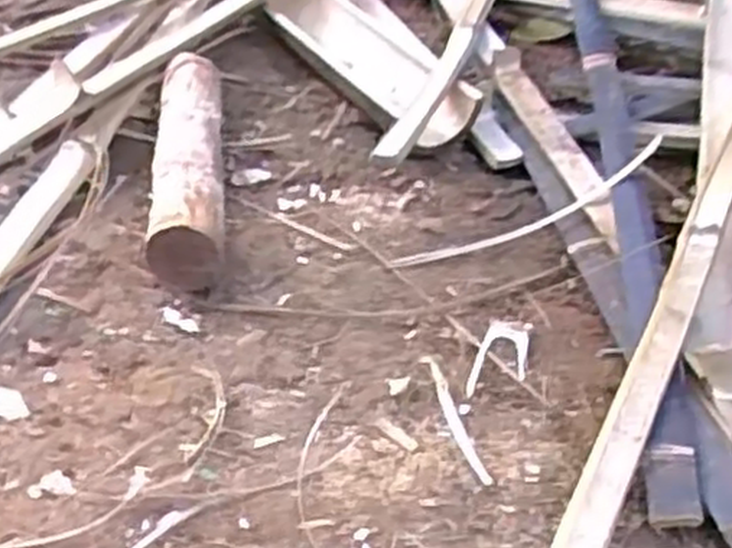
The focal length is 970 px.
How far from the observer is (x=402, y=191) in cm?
91.4

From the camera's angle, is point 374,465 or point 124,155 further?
point 124,155

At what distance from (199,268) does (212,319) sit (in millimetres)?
40

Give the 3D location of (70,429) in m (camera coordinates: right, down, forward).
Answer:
(-0.197, 0.103, 0.647)

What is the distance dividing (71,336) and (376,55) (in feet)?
1.650

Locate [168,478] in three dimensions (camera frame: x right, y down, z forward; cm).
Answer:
(-12.5, 12.9, 61.3)

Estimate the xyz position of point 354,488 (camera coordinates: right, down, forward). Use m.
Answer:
(-0.007, 0.138, 0.623)

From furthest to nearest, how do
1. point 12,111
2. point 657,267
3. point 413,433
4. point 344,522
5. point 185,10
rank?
point 185,10 → point 12,111 → point 657,267 → point 413,433 → point 344,522

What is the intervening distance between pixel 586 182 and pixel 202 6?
473 millimetres

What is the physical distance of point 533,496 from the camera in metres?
0.632

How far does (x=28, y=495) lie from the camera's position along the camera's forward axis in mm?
594

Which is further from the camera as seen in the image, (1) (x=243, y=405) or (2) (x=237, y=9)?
(2) (x=237, y=9)

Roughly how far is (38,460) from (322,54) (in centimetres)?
60.1

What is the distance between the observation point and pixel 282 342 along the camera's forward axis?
0.724m

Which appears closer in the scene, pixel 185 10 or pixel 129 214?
pixel 129 214

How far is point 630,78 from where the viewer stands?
1.017 metres

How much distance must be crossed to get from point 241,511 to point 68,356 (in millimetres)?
194

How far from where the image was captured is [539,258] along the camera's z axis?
84.4cm

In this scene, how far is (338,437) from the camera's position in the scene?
0.659 m

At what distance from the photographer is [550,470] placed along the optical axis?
2.140 feet

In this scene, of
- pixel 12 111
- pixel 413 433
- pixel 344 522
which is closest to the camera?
pixel 344 522

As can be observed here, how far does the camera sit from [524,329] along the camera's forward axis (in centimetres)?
76.6
